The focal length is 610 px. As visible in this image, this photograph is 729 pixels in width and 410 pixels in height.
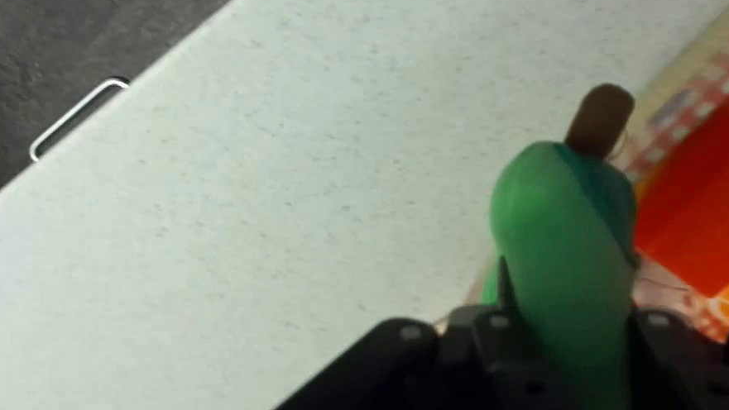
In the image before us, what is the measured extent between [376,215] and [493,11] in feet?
0.419

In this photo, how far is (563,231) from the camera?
0.442ft

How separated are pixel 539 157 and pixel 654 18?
172 millimetres

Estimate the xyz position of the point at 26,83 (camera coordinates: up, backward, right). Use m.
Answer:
(0.249, -1.348, -0.692)

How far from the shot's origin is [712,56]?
8.34 inches

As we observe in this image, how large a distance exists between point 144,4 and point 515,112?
110.2cm

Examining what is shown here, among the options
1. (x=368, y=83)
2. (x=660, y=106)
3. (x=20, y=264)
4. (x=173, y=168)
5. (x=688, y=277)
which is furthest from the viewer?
(x=20, y=264)

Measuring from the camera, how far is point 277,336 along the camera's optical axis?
0.397 m

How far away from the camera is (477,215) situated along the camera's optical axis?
1.107ft

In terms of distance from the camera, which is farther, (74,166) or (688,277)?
(74,166)

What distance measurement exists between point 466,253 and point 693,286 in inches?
4.88

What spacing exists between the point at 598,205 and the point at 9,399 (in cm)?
45.8

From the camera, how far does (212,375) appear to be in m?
0.420

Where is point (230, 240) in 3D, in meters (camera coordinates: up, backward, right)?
(-0.021, -0.367, -0.078)

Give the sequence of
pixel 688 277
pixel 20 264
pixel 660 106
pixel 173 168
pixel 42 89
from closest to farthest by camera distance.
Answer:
pixel 660 106 < pixel 688 277 < pixel 173 168 < pixel 20 264 < pixel 42 89

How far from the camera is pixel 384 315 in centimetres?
37.9

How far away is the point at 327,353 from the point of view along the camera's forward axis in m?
0.400

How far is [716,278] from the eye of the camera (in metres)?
0.270

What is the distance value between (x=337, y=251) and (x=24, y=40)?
1.202m

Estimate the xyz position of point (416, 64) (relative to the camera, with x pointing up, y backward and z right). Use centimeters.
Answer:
(7.0, -30.3, 2.6)

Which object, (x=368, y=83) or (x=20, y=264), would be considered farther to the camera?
(x=20, y=264)

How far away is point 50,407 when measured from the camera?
1.486ft

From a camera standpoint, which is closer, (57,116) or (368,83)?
(368,83)
